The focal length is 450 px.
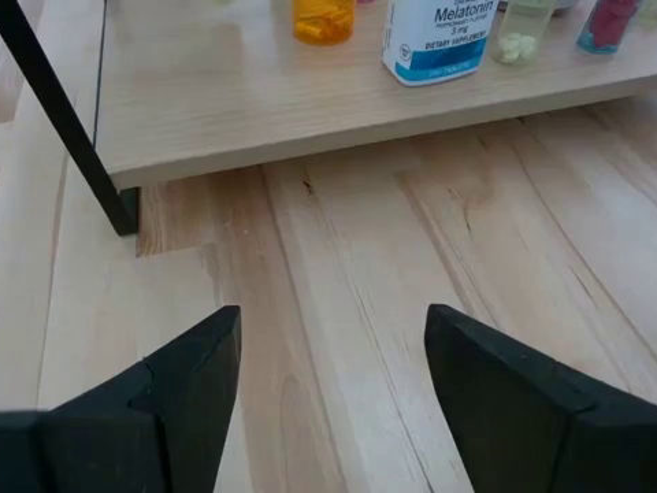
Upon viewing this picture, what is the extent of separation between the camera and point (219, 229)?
0.248 metres

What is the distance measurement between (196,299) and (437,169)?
16.2 cm

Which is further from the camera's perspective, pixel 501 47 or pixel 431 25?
pixel 501 47

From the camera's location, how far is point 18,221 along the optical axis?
9.80 inches

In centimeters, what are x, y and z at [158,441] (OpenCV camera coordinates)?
(-2.3, 2.6, 5.9)

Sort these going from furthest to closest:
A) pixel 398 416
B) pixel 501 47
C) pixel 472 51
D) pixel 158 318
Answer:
pixel 501 47 → pixel 472 51 → pixel 158 318 → pixel 398 416

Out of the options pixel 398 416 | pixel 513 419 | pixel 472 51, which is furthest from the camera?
pixel 472 51

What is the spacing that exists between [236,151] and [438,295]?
0.123 metres

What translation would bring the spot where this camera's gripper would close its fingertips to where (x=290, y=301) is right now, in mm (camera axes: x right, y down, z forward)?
(-22, 8, 112)

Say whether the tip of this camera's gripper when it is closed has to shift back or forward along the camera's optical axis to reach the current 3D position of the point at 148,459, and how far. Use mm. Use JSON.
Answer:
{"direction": "back", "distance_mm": 53}

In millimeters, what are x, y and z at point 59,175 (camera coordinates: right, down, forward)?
(-170, -45, 272)

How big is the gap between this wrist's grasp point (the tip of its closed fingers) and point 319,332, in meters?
0.104

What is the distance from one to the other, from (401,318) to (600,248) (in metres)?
0.116

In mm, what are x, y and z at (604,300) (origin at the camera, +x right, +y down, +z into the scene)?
(133, 26, 224)

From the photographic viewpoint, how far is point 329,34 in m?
0.276

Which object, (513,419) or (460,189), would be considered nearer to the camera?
(513,419)

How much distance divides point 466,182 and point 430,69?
7.0 centimetres

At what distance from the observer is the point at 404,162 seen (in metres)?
0.283

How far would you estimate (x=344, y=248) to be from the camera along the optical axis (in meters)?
0.241

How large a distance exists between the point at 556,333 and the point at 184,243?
191 millimetres

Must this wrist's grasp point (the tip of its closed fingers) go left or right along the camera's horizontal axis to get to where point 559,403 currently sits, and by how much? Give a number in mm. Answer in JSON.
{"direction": "right", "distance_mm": 28}

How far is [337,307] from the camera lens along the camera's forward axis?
22.0cm

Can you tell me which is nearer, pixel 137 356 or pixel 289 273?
pixel 137 356

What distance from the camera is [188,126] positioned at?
0.759 feet

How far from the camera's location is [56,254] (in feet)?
0.772

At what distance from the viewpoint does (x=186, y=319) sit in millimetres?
214

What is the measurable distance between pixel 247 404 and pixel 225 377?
0.109 meters
